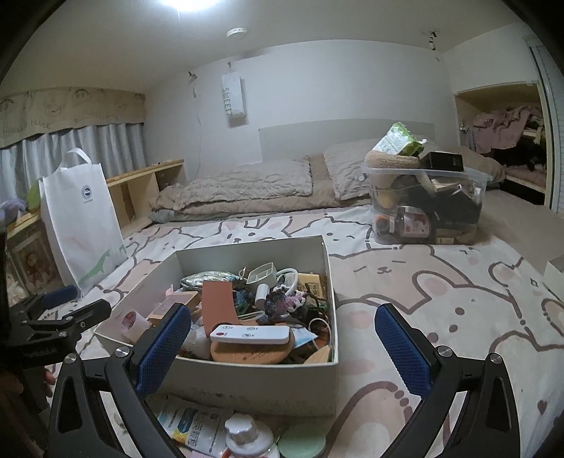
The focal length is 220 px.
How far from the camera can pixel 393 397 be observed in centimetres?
18.1

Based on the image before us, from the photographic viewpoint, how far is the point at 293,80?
104.5cm

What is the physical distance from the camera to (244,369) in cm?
15.0

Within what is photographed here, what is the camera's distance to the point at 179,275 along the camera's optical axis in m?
0.421

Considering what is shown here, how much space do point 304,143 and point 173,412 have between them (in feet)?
4.364

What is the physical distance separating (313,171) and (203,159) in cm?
75.1

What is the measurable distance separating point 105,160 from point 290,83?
1.229 meters

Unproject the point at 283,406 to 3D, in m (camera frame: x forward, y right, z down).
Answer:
(0.174, -0.001, 0.166)

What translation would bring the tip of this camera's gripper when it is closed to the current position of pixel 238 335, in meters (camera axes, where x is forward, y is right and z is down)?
(0.082, -0.050, 0.061)

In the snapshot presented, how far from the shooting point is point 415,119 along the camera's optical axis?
1.050 metres

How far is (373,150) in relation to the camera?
494 millimetres

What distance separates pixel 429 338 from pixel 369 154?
1.495 ft

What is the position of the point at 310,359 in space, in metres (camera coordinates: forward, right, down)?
(0.215, 0.029, 0.130)

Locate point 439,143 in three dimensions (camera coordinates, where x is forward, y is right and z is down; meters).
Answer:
(1.087, 1.059, -0.671)

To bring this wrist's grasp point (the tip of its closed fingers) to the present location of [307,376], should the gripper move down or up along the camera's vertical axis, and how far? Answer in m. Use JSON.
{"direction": "down", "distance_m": 0.068}

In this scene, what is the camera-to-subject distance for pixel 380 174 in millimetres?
490

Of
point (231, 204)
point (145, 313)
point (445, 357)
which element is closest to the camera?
point (445, 357)

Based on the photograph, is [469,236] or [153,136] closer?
[469,236]

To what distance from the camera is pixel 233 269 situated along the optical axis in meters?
0.414

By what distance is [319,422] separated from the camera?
0.175 metres

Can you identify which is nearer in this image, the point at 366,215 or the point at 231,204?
the point at 366,215

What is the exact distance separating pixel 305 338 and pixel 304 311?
4.1 centimetres

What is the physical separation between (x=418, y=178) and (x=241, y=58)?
128.6 centimetres

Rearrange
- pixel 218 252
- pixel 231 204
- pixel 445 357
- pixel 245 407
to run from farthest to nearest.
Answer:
pixel 231 204 → pixel 218 252 → pixel 245 407 → pixel 445 357

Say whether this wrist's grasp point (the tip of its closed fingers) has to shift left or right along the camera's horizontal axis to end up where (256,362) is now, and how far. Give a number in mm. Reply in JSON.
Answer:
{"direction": "left", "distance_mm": 28}

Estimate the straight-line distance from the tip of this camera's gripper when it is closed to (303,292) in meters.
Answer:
0.156

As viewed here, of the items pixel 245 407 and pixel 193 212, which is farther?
pixel 193 212
